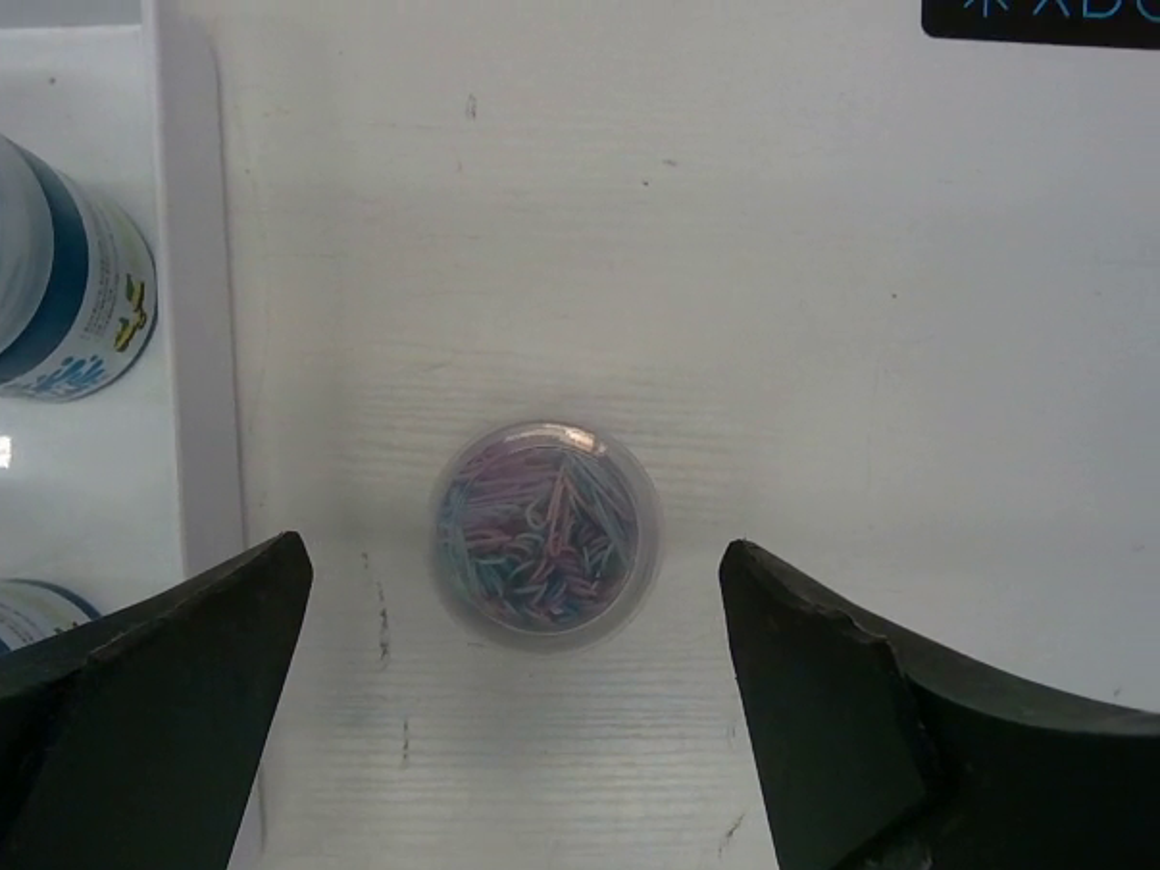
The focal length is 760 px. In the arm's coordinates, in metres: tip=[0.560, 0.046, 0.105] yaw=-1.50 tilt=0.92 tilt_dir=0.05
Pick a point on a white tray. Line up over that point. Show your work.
White tray: pixel (110, 501)
Where the gripper would land: (515, 545)
Gap right in the image ≈ -0.121 m
Gap up in the image ≈ 0.010 m
Image right, in the arm's axes = (cos(yaw), sin(yaw)) = (cos(-1.50), sin(-1.50)) = (0.071, -0.997)
Image up, in the arm's axes = (-sin(yaw), cos(yaw)) = (0.997, 0.071)
Move = gap right × image right + gap up × image up = -0.121 × (0.071, -0.997) + 0.010 × (0.997, 0.071) = (0.001, 0.121) m
Target = tip + move = (0.560, 0.046) + (0.001, 0.121) = (0.561, 0.167) m
Distance to move = √(0.001² + 0.121²) = 0.121 m
Lined up already (within 0.02 m)? 0.121 ≥ 0.02, so no
